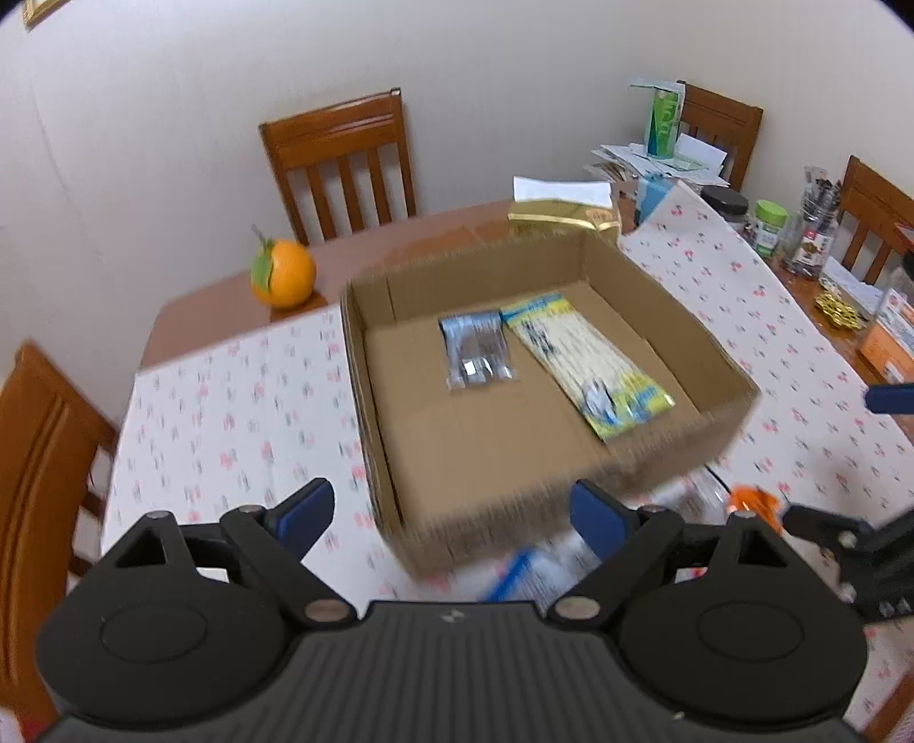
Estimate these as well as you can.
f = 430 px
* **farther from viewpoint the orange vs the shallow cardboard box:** orange
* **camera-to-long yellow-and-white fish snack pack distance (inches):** 12.8
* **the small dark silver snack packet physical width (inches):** 2.0
